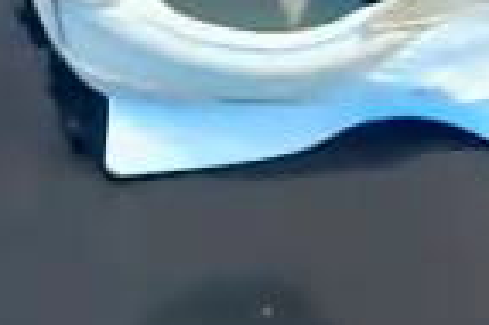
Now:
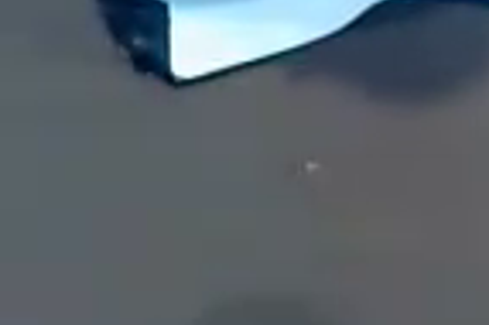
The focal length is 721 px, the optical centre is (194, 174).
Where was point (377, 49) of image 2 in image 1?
[359, 183]
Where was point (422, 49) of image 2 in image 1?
[409, 174]
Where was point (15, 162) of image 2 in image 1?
out of view
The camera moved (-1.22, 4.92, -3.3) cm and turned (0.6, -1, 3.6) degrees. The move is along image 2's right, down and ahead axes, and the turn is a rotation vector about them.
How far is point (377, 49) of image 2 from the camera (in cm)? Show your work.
Same point in image 1: (359, 183)
Lens distortion: too large to triangulate
Depth ≈ 28.7 cm
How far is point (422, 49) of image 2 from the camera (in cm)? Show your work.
Same point in image 1: (409, 174)
Lens distortion: too large to triangulate
Depth ≈ 28.5 cm
